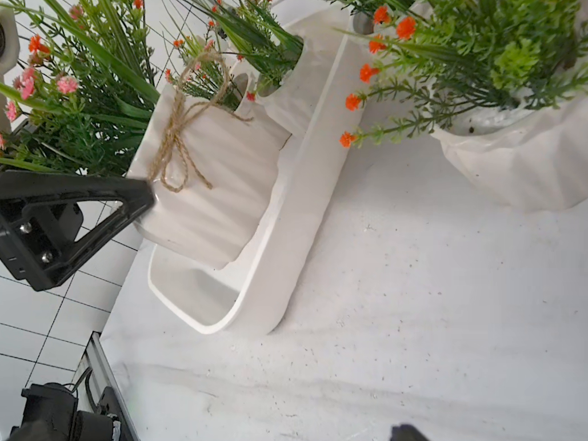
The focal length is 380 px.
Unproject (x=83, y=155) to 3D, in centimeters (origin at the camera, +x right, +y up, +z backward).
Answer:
(-12.5, 3.6, -20.7)

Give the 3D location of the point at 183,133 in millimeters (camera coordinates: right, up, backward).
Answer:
(-64, 46, -209)

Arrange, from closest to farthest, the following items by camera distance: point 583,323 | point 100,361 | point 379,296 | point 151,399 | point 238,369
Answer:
point 583,323
point 379,296
point 238,369
point 151,399
point 100,361

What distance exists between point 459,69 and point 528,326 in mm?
144

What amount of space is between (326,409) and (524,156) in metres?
0.216

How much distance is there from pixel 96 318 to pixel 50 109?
27.66 inches

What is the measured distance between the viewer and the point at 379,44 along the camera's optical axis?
0.205 meters

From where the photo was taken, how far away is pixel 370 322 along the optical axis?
1.066 ft

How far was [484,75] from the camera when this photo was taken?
0.700 ft

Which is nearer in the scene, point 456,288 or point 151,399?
point 456,288

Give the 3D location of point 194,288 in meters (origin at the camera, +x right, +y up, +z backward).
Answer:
(-0.140, -0.087, -0.509)

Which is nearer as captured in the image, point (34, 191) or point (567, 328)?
point (34, 191)

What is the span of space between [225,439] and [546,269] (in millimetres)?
307

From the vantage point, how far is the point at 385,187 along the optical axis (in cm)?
37.2

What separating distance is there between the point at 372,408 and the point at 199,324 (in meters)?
0.167

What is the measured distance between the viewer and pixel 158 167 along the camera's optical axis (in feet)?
0.669

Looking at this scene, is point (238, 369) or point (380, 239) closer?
point (380, 239)

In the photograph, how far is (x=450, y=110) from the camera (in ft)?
0.784

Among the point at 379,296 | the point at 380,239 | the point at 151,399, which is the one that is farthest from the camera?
the point at 151,399

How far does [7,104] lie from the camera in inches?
7.68

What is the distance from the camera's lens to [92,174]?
21.2 cm

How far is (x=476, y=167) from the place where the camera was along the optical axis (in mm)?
253

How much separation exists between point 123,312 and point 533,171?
68.0cm
